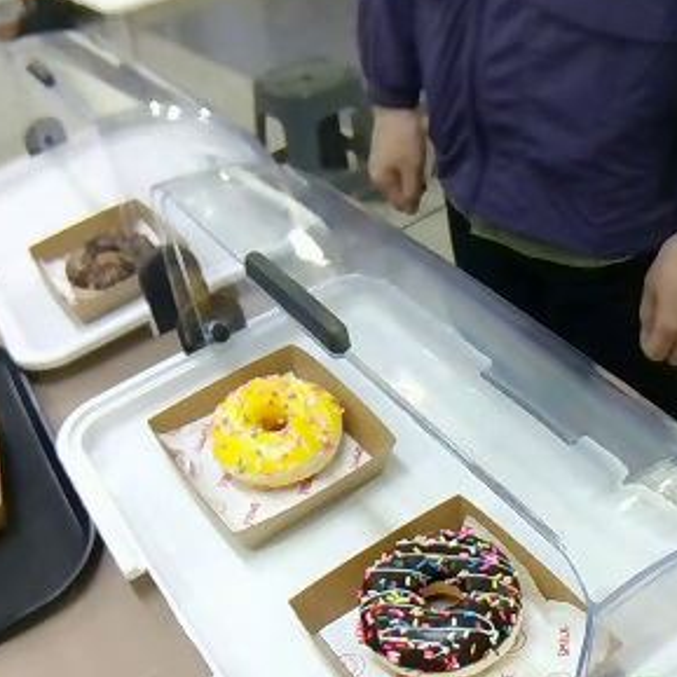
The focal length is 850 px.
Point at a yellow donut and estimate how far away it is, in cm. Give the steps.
Location: (279, 427)
Edge pixels: (212, 429), (340, 429)
Apparent size = 340 - 212 = 128 px
True size ≈ 9.3 cm
Distance = focal length * true size / apparent size = 850 * 9.3 / 128 = 61.8 cm
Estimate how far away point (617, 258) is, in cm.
73.8
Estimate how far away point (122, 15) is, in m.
1.641
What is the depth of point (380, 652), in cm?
45.9
